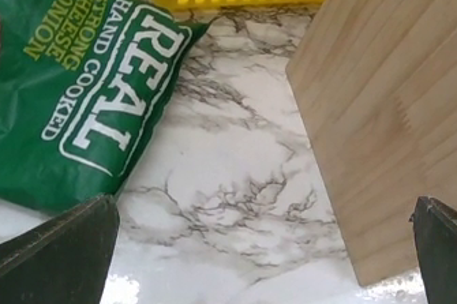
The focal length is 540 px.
Suppose the green bag at (19, 82) gets bumped rightward in the photo. Does that move it toward the centre?
(A) no (B) yes
Answer: (B) yes
Which half of a mirrored copy of this photo contains the green bag at (19, 82), right or left?
(A) left (B) right
Answer: (B) right
